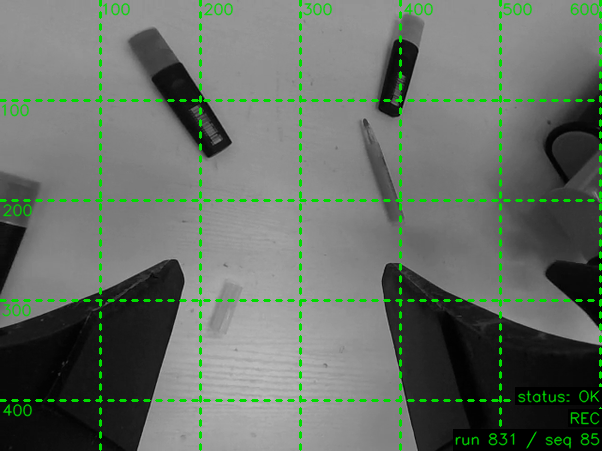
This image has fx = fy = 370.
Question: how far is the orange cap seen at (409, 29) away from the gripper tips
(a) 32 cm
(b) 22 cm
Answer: (a) 32 cm

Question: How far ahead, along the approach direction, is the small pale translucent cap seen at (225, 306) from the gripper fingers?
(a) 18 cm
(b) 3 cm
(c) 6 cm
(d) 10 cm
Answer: (c) 6 cm

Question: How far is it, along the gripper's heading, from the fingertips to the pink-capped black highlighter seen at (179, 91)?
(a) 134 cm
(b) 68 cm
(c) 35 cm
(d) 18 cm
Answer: (d) 18 cm

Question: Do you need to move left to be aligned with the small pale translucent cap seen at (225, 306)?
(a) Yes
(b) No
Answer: (a) Yes

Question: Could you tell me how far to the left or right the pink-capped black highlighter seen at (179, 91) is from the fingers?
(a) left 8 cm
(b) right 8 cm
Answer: (a) left 8 cm

